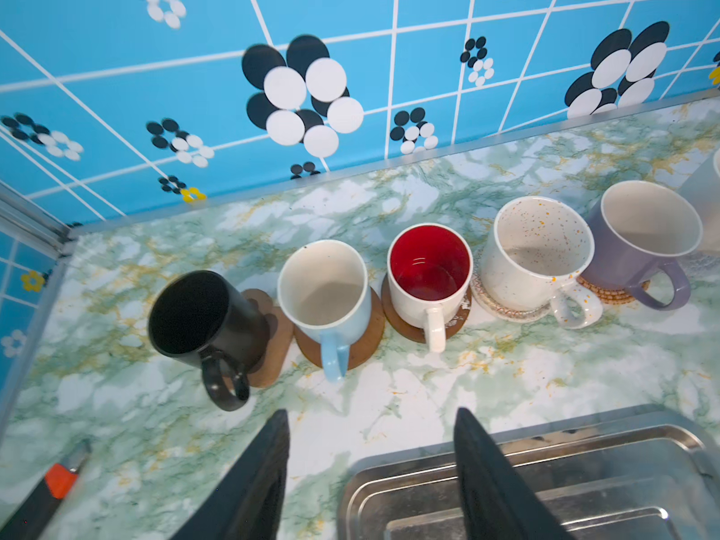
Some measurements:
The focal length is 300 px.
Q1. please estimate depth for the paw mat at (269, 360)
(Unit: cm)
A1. 36.5 centimetres

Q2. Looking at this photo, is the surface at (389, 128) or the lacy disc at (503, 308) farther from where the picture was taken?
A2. the surface at (389, 128)

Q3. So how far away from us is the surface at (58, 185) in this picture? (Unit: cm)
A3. 47.1 centimetres

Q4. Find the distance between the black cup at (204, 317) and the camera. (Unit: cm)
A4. 35.4 centimetres

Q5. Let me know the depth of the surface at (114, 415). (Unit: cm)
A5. 36.7 centimetres

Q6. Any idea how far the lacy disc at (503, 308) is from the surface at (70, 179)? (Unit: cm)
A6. 64.2 centimetres

